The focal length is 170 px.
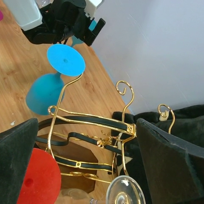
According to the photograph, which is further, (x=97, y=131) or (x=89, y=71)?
(x=89, y=71)

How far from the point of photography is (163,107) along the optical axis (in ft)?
2.199

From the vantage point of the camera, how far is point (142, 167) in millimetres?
444

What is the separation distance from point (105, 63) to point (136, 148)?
1.485 ft

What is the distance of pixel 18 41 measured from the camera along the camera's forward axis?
571 millimetres

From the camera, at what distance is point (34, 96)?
0.358 meters

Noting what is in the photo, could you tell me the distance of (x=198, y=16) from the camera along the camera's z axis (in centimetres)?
52.1

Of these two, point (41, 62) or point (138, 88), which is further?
point (138, 88)

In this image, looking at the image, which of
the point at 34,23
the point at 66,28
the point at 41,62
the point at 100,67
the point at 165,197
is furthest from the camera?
the point at 100,67

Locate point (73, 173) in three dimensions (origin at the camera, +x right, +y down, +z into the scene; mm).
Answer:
(-80, 202, 466)

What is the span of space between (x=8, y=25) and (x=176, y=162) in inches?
27.13

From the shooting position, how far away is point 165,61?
0.620 metres

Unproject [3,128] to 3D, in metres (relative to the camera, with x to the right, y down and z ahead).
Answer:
(-0.260, 0.070, 0.422)

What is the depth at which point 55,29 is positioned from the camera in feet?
1.356

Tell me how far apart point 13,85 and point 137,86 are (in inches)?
18.93

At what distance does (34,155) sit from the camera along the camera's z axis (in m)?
0.195

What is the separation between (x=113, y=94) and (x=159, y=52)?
10.13 inches
